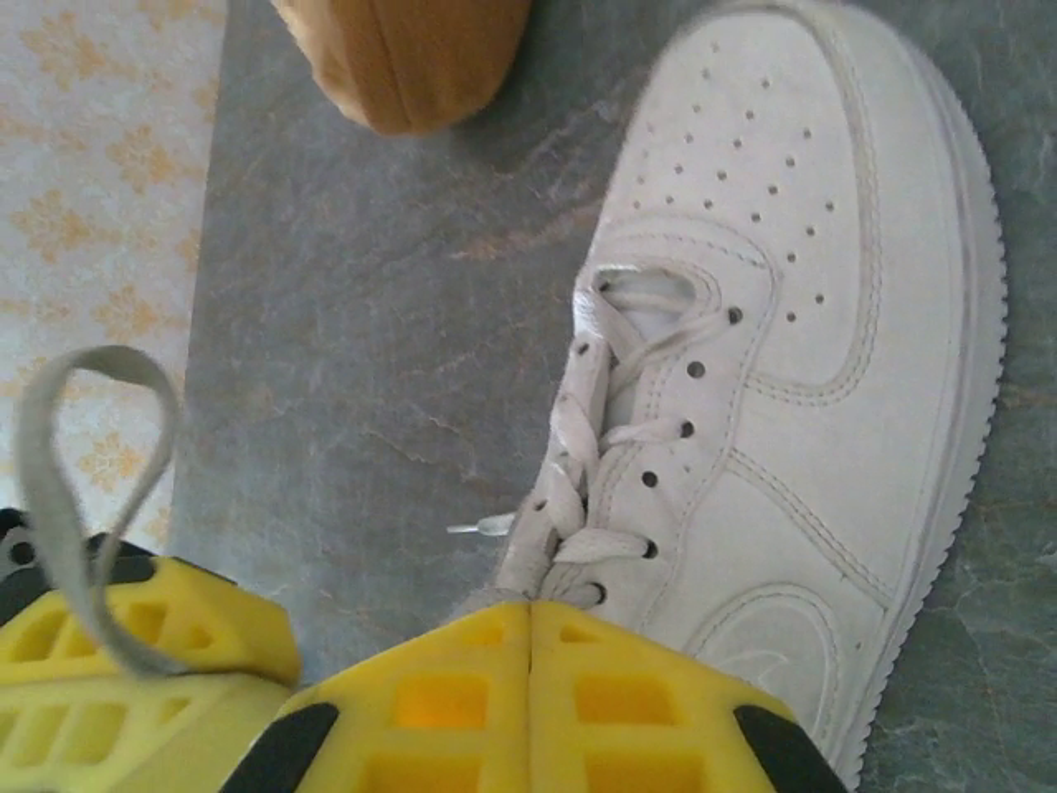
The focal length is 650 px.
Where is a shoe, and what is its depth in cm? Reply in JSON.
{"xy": [780, 389], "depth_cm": 13.6}
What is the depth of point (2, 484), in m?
0.559
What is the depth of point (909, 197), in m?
0.136
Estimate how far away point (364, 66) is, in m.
0.236
